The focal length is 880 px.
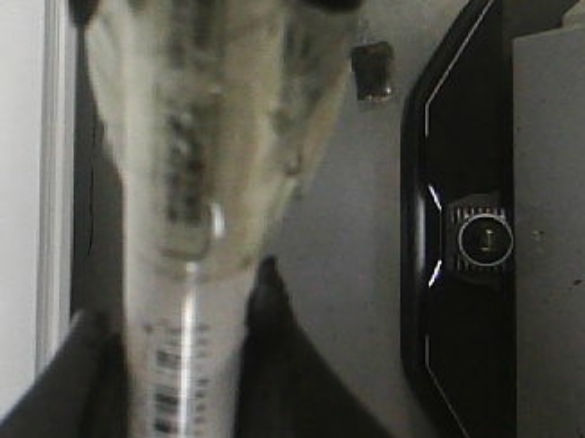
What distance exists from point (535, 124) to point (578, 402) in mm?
240

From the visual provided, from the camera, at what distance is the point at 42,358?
380 mm

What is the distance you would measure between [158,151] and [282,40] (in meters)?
0.018

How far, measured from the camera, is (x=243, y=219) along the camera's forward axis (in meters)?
0.102

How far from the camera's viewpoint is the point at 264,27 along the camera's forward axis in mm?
88

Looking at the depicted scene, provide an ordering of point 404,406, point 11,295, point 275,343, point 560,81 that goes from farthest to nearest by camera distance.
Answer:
1. point 404,406
2. point 560,81
3. point 11,295
4. point 275,343

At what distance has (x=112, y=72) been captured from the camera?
0.309 feet

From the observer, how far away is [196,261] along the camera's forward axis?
0.102m

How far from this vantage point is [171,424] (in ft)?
0.377

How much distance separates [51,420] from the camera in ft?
0.295

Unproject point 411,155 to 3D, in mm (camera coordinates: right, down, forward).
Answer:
(131, -71, 996)

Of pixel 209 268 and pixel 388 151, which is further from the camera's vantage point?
pixel 388 151

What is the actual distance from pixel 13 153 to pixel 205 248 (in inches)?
11.34

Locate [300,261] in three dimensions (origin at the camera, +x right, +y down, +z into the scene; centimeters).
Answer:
(0.9, 5.0, 106.0)

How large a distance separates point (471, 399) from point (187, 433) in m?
0.843

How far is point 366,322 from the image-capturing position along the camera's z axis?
105.7 centimetres

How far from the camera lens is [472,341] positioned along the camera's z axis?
918 millimetres

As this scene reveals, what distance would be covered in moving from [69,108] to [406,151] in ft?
2.201

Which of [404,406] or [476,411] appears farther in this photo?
[404,406]

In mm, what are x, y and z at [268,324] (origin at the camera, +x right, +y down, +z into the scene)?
(-3, 13, 112)

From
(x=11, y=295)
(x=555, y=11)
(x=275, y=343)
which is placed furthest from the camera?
(x=555, y=11)

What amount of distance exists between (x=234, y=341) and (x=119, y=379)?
0.016 meters

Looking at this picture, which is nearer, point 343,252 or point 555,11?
point 555,11
